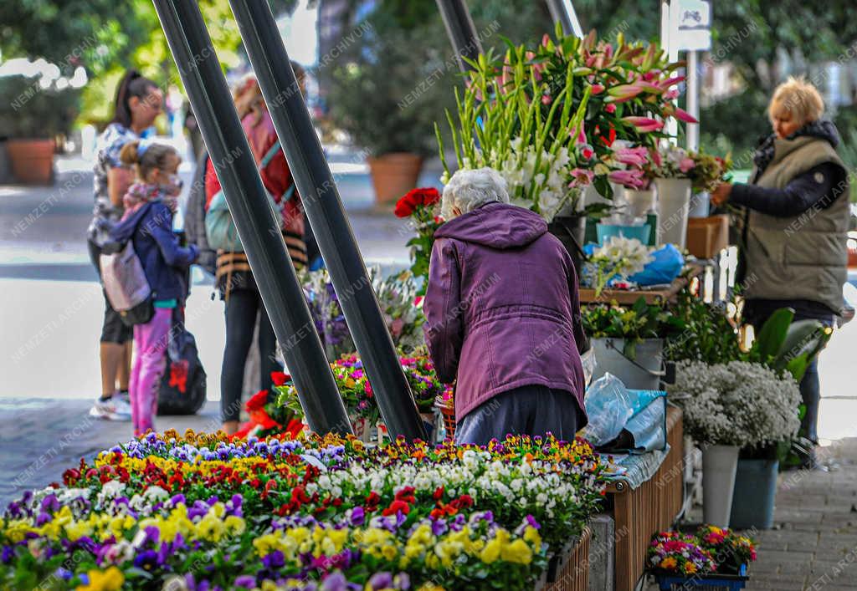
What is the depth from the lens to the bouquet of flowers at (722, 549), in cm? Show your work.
Edges: (699, 543), (755, 544)
Physical size across the line of sight ≈ 20.4 cm
Apparent size = sqrt((755 - 699)^2 + (544 - 543)^2) = 56 px
Focal length ≈ 2430 px
Distance = focal length * physical size / apparent size = 2430 * 20.4 / 56 = 885.2 cm
